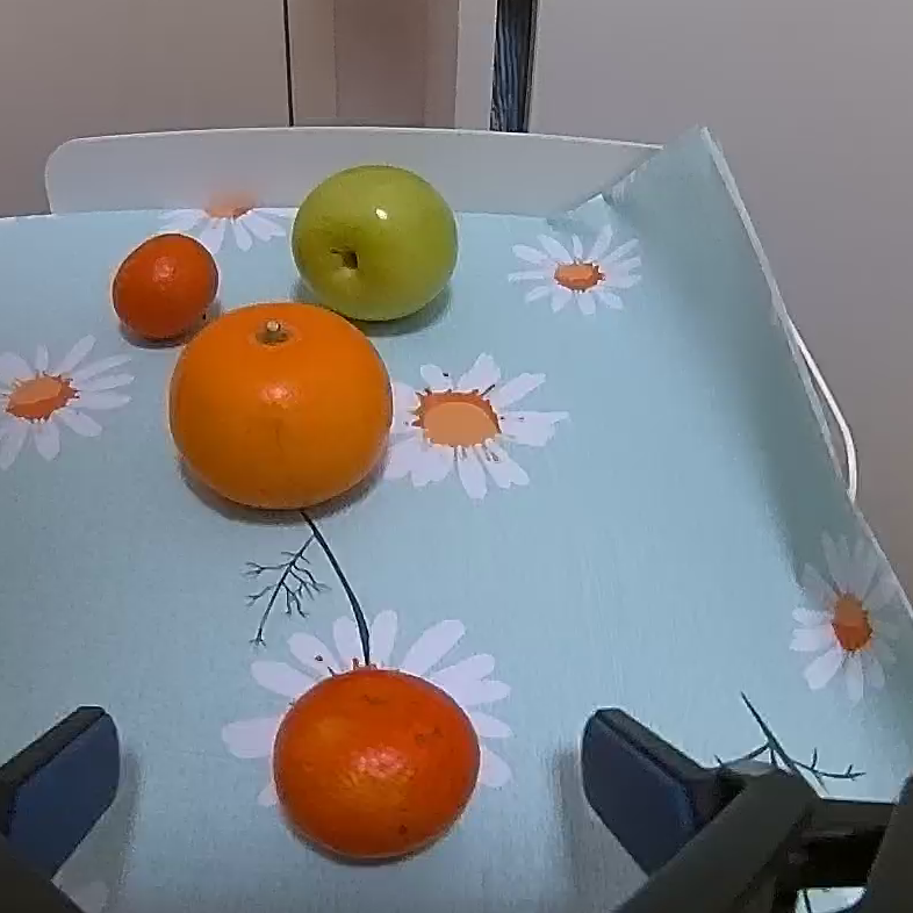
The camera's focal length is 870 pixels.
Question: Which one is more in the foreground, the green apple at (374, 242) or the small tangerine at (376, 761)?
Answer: The small tangerine

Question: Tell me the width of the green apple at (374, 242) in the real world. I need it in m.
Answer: 0.056 metres

